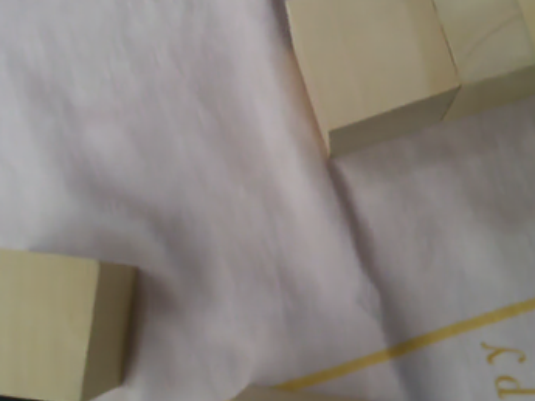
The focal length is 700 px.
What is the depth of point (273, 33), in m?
0.356
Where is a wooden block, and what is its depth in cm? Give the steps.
Pixel: (42, 310)
Endpoints: (30, 399), (50, 255)
Apparent size = sqrt((50 - 30)^2 + (399 - 255)^2) = 145 px
True size ≈ 6.0 cm
Distance = focal length * true size / apparent size = 700 * 6.0 / 145 = 29.0 cm
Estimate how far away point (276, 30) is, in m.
0.356
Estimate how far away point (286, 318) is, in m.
0.344
